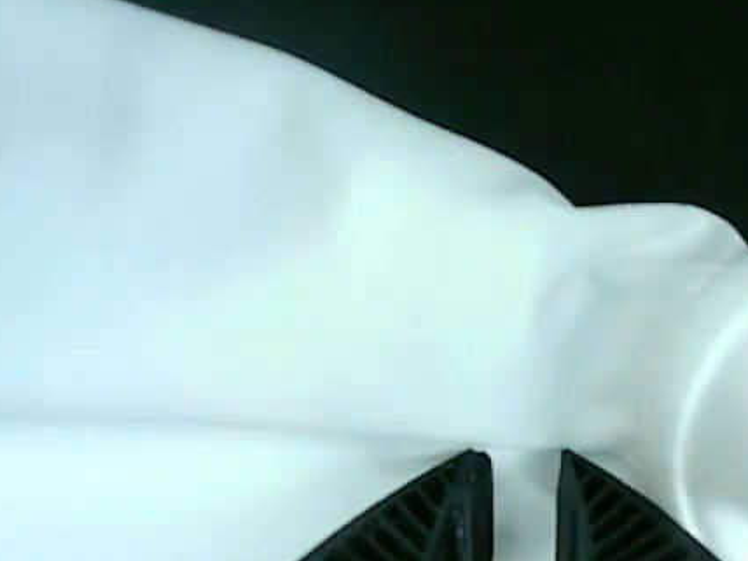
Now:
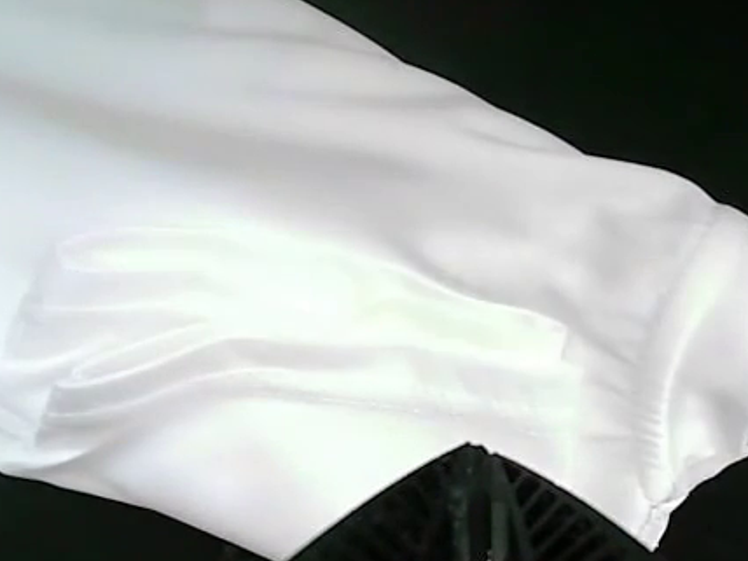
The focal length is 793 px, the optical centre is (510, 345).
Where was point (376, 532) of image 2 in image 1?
on the gripper
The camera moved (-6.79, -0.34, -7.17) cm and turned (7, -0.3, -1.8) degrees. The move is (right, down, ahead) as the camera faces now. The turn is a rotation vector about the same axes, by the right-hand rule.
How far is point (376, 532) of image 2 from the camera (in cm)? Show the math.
Same point in image 1: it moves with the camera, so can't triangulate
Depth by eye ≈ 10.8 cm
